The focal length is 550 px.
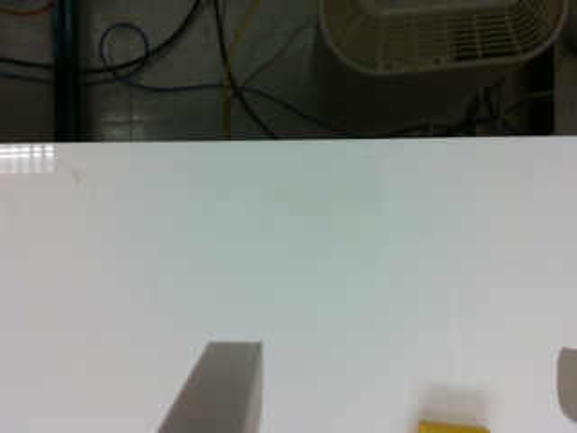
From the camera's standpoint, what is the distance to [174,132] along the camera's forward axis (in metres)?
1.299

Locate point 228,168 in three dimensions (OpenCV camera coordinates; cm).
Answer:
(-4.5, -3.4, 39.7)

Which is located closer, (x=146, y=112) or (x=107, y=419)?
(x=107, y=419)

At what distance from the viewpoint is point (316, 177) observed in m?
0.397

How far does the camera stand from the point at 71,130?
50.30 inches

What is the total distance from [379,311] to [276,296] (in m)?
0.074

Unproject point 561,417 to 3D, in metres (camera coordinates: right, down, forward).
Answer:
(0.193, 0.143, 0.395)

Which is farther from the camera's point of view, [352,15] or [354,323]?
[352,15]

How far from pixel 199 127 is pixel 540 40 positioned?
0.749m

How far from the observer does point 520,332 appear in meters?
0.395

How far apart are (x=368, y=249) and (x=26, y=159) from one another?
0.253 meters

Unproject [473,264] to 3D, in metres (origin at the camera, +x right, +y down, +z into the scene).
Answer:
(0.131, 0.035, 0.396)

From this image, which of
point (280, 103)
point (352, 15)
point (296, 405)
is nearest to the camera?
point (296, 405)

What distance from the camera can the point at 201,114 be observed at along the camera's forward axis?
51.01 inches

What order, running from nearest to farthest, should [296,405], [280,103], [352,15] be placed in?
[296,405] → [352,15] → [280,103]

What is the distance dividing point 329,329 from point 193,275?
104mm

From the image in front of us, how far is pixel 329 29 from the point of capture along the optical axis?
2.769 feet

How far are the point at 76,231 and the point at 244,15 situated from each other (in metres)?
1.015

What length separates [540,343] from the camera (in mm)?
395

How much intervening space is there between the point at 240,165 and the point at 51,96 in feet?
3.477

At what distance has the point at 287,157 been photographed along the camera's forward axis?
397 millimetres

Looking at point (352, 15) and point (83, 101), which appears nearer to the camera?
point (352, 15)

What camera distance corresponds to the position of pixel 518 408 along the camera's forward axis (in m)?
0.395
